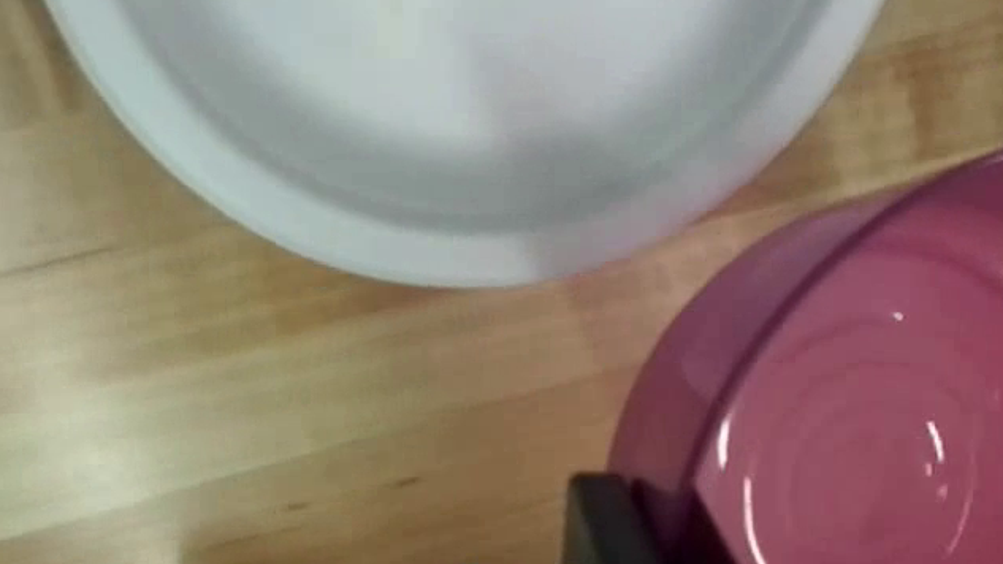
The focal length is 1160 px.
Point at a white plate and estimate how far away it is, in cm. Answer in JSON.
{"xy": [460, 59], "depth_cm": 21.9}
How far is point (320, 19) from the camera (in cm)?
21.2
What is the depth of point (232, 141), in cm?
20.0
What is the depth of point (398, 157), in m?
0.218
